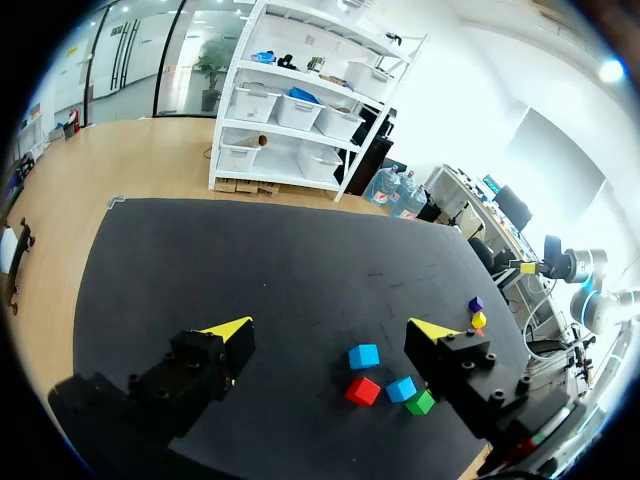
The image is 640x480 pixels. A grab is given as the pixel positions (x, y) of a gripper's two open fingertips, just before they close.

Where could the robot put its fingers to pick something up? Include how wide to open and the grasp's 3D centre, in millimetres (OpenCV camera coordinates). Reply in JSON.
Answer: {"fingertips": [[351, 343], [370, 373]], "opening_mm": 54, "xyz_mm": [45, 164, 268]}

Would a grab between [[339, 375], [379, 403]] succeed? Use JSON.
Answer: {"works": true}

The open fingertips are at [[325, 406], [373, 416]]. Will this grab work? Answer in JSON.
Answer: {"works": false, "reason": "slips"}

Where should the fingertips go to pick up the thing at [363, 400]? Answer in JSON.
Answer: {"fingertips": [[340, 378], [375, 404]]}

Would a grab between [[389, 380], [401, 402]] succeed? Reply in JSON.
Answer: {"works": true}

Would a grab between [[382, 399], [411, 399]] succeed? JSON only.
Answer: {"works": false, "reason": "blocked"}

